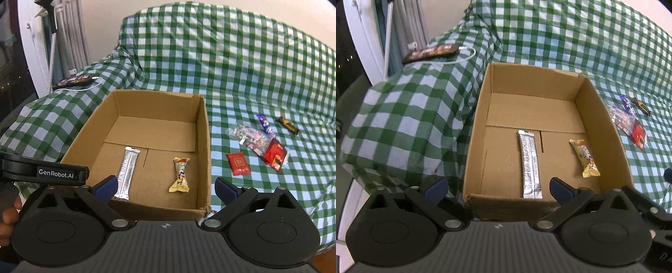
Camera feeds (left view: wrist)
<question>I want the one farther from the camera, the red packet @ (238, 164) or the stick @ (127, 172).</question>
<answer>The red packet</answer>
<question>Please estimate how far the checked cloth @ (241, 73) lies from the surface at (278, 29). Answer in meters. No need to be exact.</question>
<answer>Approx. 0.31 m</answer>
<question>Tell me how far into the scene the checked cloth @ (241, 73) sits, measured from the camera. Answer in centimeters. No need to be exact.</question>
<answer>Approx. 60 cm</answer>
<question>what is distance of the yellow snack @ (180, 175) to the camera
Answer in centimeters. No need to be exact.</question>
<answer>Approx. 31 cm</answer>
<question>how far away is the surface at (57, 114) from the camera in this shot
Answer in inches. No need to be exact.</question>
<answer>Approx. 14 in</answer>
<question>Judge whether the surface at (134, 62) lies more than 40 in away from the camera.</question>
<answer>Nope</answer>
